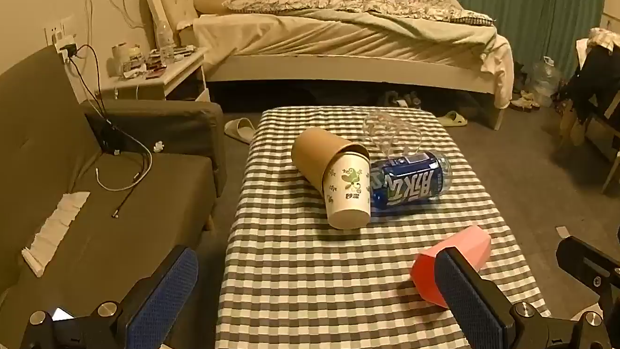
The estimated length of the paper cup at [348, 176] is 9.8 centimeters.
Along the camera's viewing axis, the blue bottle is 36.6 centimeters out.
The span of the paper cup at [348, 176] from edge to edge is 5.8 centimeters.
